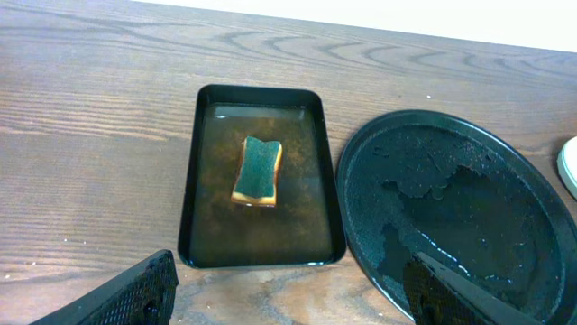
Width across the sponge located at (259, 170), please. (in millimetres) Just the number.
49
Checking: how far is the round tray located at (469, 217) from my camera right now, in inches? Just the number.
16.6
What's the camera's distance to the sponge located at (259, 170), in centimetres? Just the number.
38.4
